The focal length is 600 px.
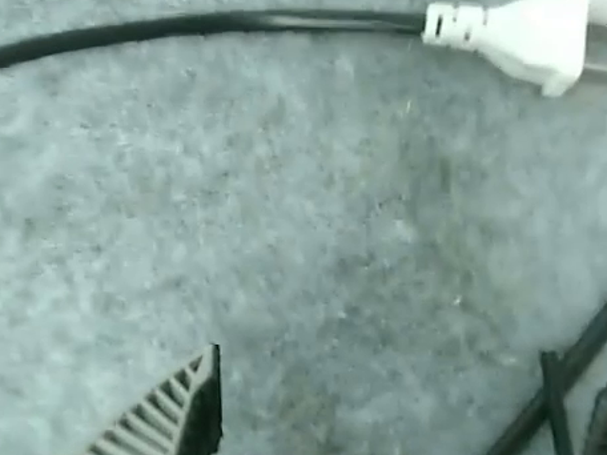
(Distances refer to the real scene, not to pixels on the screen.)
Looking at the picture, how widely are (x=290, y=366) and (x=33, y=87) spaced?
0.321 ft

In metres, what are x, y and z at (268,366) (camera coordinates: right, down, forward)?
(-0.008, 0.033, 0.141)

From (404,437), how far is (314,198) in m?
0.061

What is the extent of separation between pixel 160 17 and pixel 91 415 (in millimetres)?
103

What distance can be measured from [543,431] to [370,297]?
51 millimetres

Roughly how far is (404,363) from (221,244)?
0.174 ft

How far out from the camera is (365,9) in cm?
16.7

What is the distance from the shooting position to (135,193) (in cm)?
15.1

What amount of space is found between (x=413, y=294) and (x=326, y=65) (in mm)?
65

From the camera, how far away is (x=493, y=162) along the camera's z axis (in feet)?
0.517

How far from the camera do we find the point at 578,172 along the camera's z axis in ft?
0.519

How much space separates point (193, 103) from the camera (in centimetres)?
15.8

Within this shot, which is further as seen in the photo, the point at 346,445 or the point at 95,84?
the point at 95,84

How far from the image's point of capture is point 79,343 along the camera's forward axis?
0.140m

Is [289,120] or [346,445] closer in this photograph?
[346,445]

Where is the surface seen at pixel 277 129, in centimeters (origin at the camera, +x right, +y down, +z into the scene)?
(-0.7, -2.5, 15.7)

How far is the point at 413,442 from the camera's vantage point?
0.138m

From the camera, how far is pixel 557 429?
136 millimetres

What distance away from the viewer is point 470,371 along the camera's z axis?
0.143 m

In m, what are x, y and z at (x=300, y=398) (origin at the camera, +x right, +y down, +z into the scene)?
(-0.001, 0.040, 0.139)
